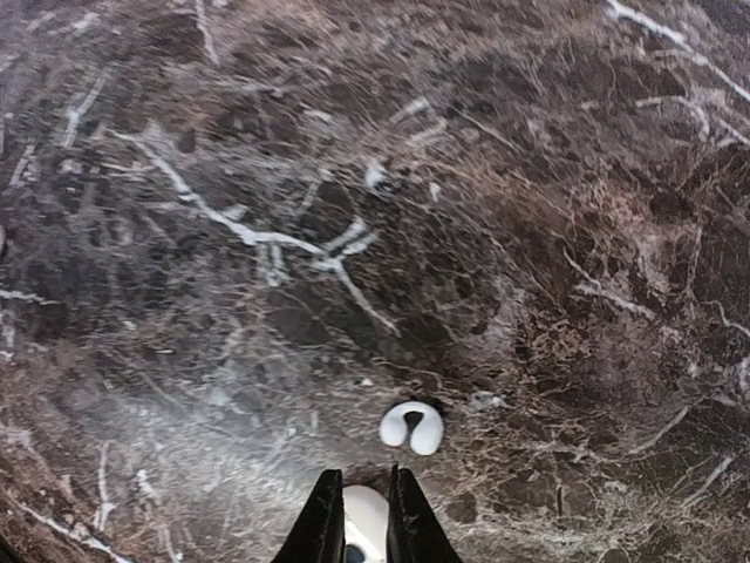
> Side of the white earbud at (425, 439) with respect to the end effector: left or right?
right
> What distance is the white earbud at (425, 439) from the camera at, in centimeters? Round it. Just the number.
17
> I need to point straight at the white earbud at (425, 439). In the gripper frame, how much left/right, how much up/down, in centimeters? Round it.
right: 3 and down: 5
